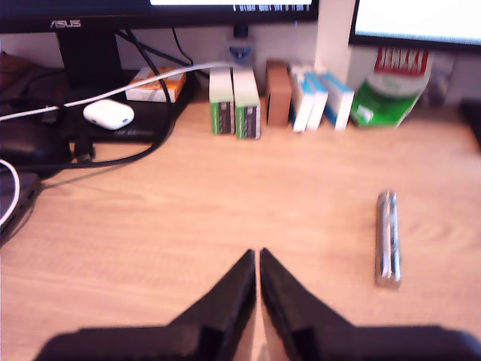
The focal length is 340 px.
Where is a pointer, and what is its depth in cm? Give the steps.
Location: (388, 240)
Edges: (376, 239), (399, 239)
Apparent size = 399 − 376 = 23 px
Actual size ≈ 1.8 cm
Depth = focal length × actual size / apparent size = 340 × 1.8 / 23 = 26.6 cm
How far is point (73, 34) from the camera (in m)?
0.49
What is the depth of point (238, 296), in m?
0.09
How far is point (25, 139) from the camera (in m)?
0.36
